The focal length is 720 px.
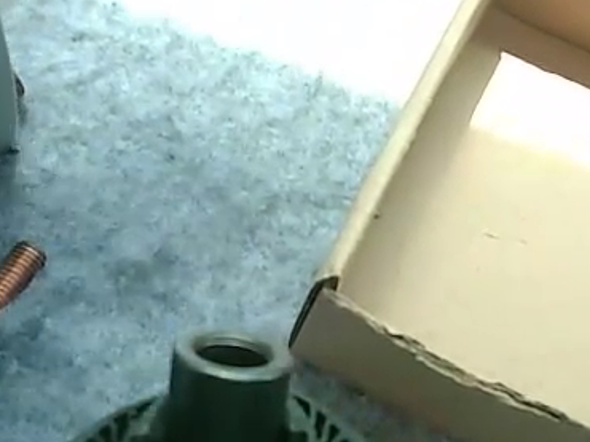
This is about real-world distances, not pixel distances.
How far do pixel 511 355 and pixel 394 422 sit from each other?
0.04 metres

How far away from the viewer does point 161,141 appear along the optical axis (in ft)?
0.73

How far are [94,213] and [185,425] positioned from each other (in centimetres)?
11.6

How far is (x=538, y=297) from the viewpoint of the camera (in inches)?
8.50

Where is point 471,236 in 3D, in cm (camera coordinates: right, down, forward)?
(5.3, 0.5, 22.2)

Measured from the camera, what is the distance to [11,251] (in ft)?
0.63

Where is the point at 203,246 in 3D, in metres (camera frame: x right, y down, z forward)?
(-0.027, 0.007, 0.207)

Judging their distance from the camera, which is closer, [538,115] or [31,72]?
[31,72]

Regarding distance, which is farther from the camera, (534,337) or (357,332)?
(534,337)

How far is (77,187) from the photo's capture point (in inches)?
8.24

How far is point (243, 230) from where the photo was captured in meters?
0.21

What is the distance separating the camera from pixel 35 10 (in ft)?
0.78

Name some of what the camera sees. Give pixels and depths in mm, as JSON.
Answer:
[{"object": "cardboard box", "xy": [480, 399], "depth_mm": 155}, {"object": "black sleeve", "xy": [227, 375], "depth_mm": 101}]

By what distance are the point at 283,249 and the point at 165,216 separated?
0.118 ft

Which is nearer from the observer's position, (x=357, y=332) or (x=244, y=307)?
(x=357, y=332)

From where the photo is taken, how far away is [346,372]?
18.5 cm

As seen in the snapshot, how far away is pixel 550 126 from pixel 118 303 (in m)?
0.15

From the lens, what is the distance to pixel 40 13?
0.24 metres
